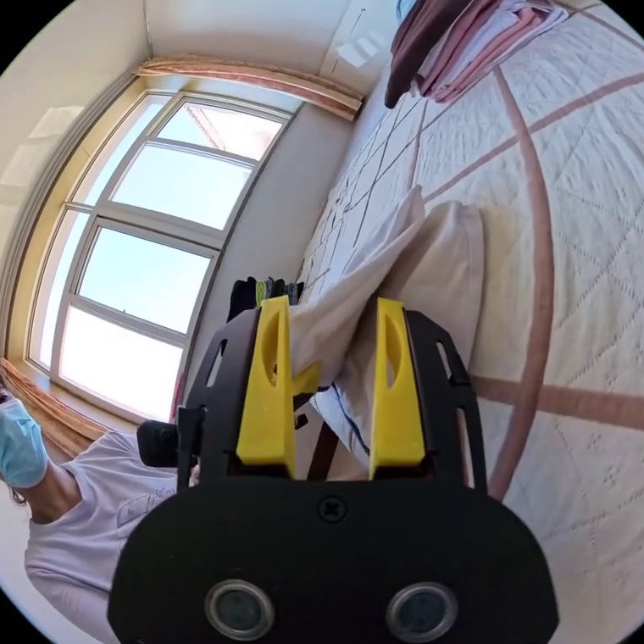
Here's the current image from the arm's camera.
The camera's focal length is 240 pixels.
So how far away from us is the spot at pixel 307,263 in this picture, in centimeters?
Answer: 115 cm
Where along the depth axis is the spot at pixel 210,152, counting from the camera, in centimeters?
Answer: 146 cm
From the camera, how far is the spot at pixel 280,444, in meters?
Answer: 0.06 m
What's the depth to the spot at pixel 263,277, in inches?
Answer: 55 in
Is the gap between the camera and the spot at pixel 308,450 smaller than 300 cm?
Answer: Yes
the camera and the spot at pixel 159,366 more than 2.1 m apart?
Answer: No
